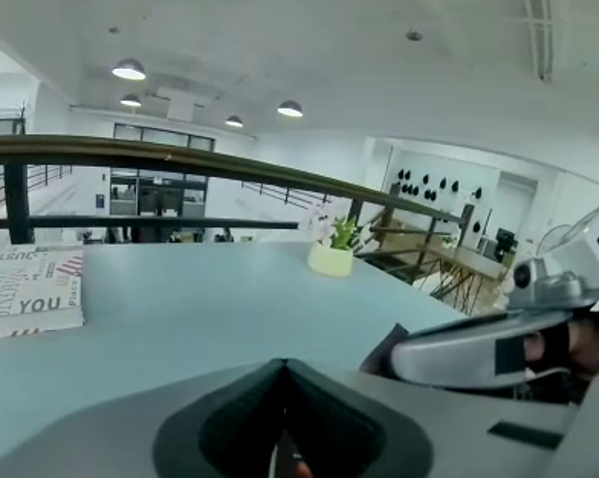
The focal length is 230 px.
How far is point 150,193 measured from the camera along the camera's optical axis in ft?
21.387

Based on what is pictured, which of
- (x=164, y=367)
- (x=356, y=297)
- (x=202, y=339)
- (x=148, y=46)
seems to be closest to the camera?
(x=164, y=367)

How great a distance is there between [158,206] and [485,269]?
8.160 m

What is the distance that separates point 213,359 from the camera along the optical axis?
26.2cm

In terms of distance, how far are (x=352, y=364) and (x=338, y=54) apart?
4.933 meters

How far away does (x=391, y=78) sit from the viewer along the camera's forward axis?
3.674 metres

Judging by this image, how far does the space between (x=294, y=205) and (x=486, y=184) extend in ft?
15.237

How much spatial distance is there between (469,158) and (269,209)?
5.378m

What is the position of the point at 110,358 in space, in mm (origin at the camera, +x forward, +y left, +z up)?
(204, 225, -145)

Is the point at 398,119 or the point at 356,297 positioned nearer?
the point at 356,297

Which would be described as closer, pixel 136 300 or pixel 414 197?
pixel 136 300

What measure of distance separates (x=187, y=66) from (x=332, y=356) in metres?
6.453

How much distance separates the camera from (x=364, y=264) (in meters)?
0.790

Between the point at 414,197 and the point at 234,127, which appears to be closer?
the point at 414,197

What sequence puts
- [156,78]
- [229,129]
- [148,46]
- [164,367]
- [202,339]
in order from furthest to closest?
[229,129], [156,78], [148,46], [202,339], [164,367]

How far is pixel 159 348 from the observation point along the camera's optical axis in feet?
0.811

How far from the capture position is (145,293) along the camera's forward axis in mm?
342

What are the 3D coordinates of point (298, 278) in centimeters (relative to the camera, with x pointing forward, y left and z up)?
(56.1, 0.1, -9.9)

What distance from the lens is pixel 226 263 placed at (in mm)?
547

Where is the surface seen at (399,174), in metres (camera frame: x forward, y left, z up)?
(5.776, -2.653, 1.694)

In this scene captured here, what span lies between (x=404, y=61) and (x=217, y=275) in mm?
4893

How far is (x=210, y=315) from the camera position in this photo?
0.344 meters

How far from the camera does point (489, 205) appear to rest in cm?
423.8
